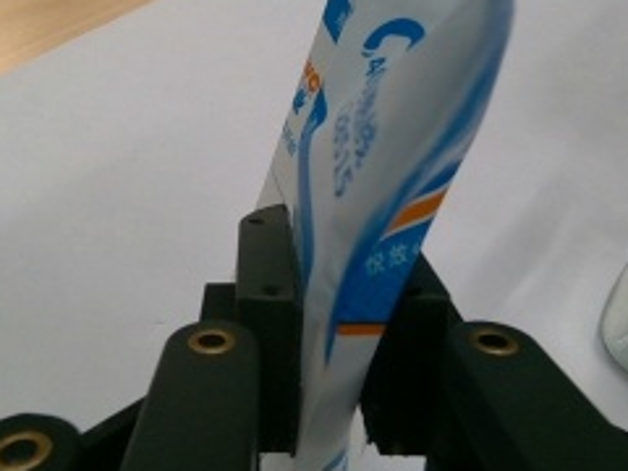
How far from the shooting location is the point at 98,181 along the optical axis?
25.2cm

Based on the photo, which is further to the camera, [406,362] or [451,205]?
[451,205]

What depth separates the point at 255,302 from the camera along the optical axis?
3.17 inches

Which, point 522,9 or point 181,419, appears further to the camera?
point 522,9

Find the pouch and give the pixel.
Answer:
(385,155)

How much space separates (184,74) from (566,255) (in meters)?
0.21

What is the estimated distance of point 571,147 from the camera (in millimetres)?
330

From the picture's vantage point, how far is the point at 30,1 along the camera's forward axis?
348 millimetres

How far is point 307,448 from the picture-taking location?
0.09m

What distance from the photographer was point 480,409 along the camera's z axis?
6.6 cm

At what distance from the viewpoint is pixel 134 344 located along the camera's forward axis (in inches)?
8.25

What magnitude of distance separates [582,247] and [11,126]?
0.923 feet

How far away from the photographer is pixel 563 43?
0.40 meters

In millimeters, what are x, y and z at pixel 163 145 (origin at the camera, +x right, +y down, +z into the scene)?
(-74, -44, 273)

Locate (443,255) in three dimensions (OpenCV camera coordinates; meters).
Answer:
(0.058, 0.009, 0.266)

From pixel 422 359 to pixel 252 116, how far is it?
23.4 centimetres

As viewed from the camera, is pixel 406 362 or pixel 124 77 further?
pixel 124 77

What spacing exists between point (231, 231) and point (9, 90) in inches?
5.52
